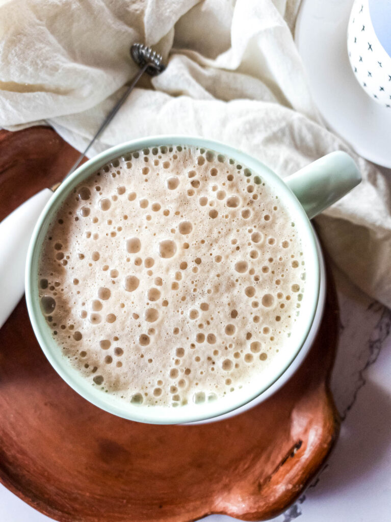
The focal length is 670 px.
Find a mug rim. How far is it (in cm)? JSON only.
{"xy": [40, 318], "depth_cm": 21.9}
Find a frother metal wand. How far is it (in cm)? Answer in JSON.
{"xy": [146, 66], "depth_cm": 27.3}
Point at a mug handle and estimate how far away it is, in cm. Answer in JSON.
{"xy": [324, 181], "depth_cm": 21.5}
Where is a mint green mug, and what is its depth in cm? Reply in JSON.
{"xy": [307, 323], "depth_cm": 21.3}
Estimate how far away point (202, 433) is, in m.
0.266
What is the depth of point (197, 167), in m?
0.224
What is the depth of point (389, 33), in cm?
22.5
